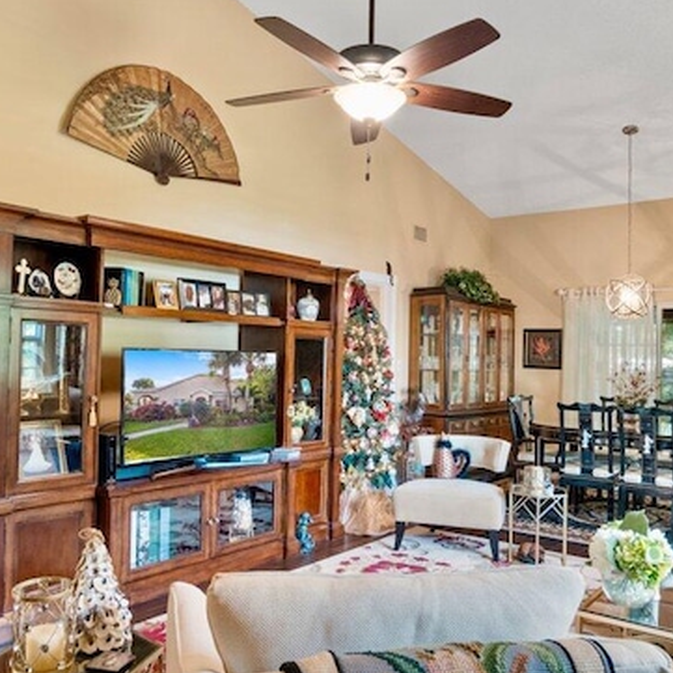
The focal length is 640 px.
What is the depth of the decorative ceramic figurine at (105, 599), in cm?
175.9
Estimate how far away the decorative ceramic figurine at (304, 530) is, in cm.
477.7
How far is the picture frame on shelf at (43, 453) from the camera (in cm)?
339.6
